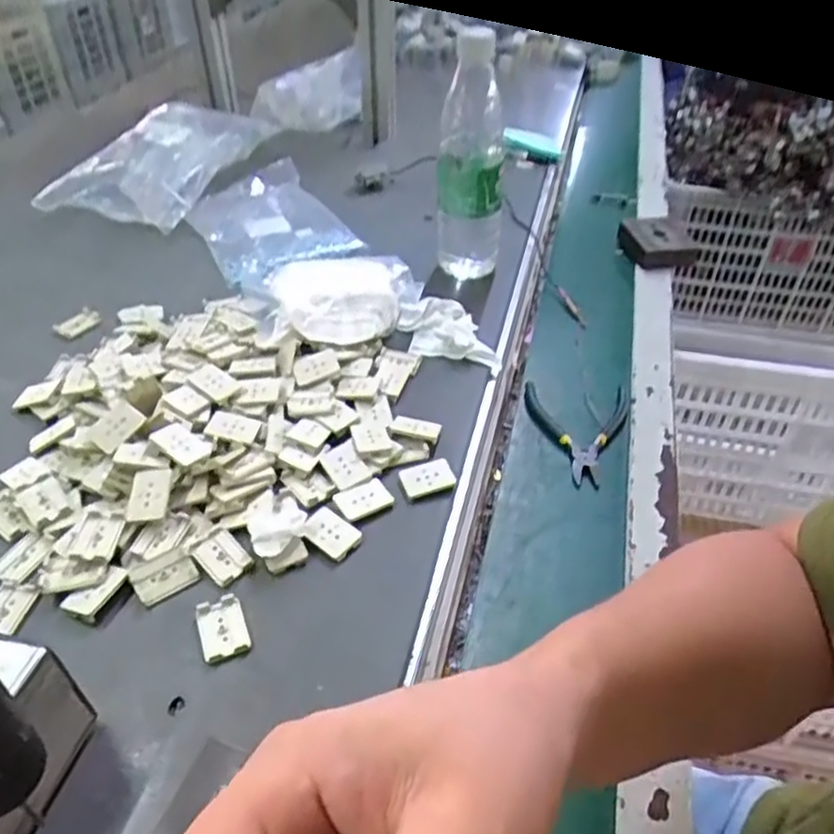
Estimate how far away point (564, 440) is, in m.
0.60
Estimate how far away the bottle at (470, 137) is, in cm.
67.2
